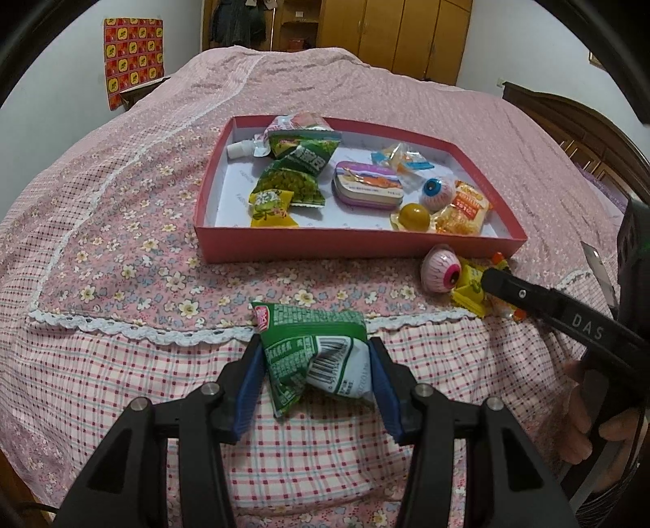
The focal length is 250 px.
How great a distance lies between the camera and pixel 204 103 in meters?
0.407

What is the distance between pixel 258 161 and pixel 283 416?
0.207m

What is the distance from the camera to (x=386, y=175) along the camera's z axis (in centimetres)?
20.1

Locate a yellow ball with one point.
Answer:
(414, 213)

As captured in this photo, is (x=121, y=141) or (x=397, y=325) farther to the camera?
(x=121, y=141)

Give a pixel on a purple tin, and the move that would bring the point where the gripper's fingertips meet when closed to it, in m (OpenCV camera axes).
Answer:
(368, 189), offset (0.042, -0.104, 0.054)

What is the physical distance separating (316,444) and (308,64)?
103.1 cm

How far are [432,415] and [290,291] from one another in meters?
0.100

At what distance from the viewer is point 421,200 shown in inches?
8.24

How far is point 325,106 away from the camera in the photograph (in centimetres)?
45.6

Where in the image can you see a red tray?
(358, 246)

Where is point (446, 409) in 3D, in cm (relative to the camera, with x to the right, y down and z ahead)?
(4.2, 4.2, 6.3)

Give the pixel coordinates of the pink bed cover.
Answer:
(102, 228)

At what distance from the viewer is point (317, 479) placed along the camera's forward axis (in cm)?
8.3

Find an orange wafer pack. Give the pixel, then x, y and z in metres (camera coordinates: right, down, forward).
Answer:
(463, 211), at (0.131, -0.058, 0.187)

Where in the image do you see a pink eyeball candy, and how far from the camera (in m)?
(441, 270), 0.147 m

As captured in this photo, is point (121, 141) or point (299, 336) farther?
point (121, 141)

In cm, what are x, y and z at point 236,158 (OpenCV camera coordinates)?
(-7.6, -11.5, 21.2)

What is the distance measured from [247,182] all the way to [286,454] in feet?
0.640

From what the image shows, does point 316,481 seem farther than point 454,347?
No

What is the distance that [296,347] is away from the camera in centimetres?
9.8

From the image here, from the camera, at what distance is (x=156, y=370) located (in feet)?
0.345

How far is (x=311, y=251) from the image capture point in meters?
0.150
